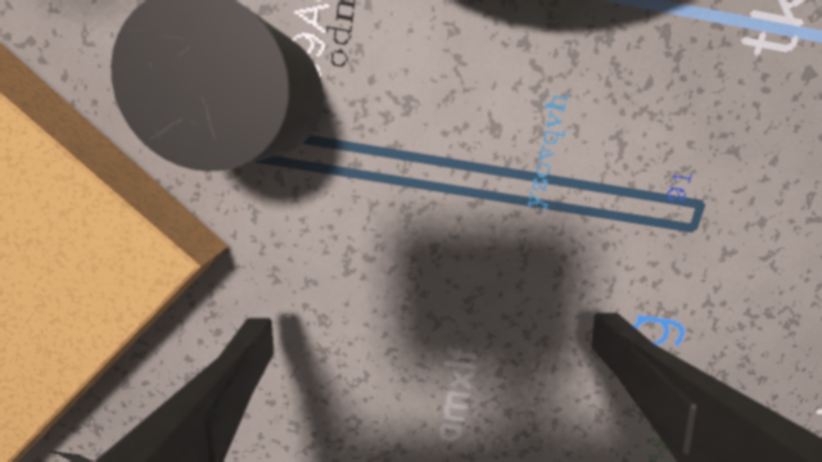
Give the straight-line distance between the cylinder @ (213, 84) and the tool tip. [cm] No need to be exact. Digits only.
8
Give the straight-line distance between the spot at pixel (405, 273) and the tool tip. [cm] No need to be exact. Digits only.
2
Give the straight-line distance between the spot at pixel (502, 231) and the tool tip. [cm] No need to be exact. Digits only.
4
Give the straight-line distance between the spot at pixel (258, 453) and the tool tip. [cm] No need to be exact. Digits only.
8
